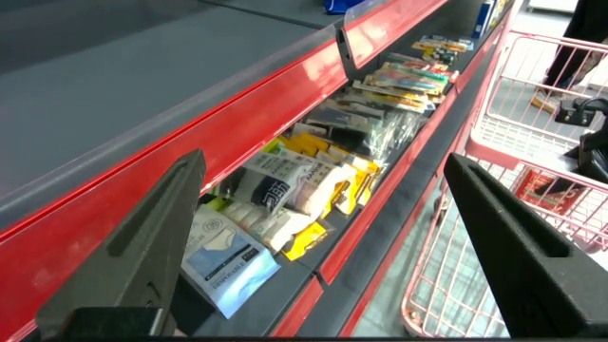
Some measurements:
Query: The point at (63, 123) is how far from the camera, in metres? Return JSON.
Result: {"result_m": 0.171}
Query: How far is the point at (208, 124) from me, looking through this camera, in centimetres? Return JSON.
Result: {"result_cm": 18.7}
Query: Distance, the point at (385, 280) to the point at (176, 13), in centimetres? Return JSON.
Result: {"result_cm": 100.4}
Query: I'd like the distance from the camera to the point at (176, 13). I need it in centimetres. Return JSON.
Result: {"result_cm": 33.4}
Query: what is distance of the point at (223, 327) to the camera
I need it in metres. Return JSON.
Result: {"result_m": 0.500}
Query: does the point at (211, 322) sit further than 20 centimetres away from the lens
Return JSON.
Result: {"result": true}
